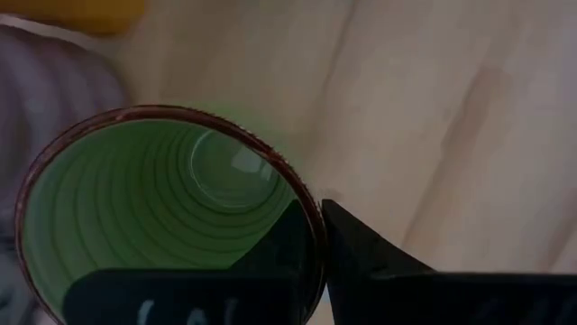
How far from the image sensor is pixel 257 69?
8.12 inches

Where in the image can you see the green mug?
(171,217)

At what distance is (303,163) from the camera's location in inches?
8.99

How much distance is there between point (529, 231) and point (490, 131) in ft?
0.320

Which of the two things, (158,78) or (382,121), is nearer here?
(158,78)

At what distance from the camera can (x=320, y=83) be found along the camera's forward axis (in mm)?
217

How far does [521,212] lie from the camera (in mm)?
245

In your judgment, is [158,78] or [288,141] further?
[288,141]

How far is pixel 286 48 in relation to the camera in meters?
0.208

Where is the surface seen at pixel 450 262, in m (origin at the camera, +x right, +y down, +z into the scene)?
(0.139, 0.084, 0.251)

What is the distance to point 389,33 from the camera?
212mm

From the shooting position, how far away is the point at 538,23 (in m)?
0.216

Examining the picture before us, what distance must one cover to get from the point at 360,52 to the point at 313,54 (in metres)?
0.035

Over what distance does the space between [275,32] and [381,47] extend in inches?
3.10

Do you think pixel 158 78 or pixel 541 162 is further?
pixel 541 162

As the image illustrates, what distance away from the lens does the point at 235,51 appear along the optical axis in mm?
200

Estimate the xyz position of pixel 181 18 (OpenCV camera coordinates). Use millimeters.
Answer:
(-72, -97, 191)

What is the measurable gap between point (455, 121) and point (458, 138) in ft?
0.046
